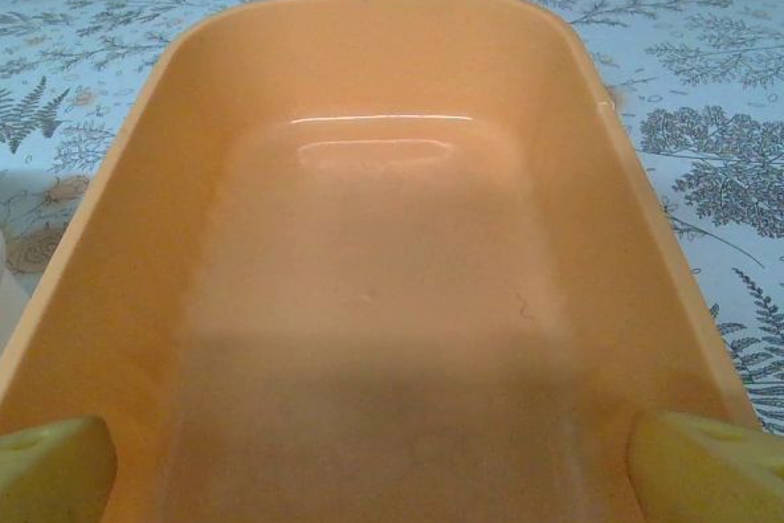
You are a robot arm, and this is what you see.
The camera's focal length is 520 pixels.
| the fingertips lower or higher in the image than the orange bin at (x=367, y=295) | lower |
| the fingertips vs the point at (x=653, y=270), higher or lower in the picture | lower |
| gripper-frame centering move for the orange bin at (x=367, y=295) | right 0.001 metres, down 0.030 metres |
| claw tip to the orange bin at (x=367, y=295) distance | 0.106 metres |
